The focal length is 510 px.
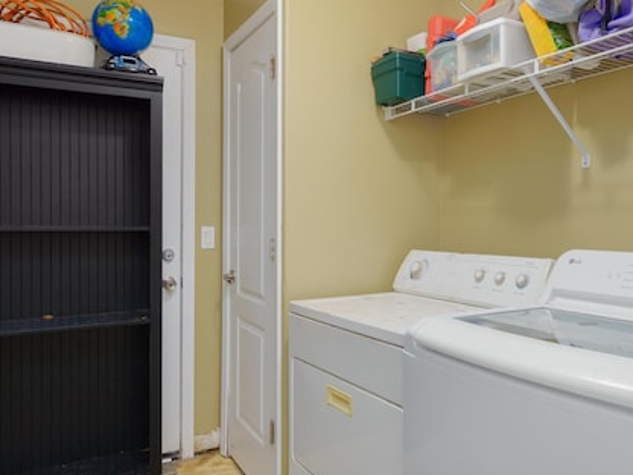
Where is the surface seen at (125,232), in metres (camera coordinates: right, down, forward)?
(-0.91, -0.03, 2.49)

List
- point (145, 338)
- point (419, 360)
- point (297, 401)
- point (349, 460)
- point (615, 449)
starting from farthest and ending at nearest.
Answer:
point (145, 338)
point (297, 401)
point (349, 460)
point (419, 360)
point (615, 449)

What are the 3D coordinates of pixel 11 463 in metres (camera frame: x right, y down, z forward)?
(-1.37, 1.01, 2.37)

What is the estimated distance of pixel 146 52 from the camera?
8.54ft

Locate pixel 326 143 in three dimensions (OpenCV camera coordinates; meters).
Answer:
(0.04, -0.39, 2.13)

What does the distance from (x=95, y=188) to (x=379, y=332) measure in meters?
1.66

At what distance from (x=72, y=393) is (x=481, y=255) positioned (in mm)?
1972

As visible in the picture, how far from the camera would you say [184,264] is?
2.69m

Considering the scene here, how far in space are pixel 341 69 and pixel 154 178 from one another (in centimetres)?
95

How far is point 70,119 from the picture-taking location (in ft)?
7.90

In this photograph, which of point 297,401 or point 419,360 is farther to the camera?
point 297,401

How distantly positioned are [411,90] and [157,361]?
1.60m

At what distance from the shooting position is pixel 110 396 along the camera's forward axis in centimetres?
254

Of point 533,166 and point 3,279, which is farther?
point 3,279

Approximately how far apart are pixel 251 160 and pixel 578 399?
5.93 feet

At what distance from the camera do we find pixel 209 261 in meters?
2.76

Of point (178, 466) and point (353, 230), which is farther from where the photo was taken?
point (178, 466)

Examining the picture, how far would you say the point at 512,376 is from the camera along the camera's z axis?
958 mm

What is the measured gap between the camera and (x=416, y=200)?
2342 mm

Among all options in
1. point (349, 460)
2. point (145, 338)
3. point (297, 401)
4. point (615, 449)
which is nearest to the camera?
point (615, 449)

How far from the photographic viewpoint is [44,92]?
2.35m

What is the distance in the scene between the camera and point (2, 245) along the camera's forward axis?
7.59ft

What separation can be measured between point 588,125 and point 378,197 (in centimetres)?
86
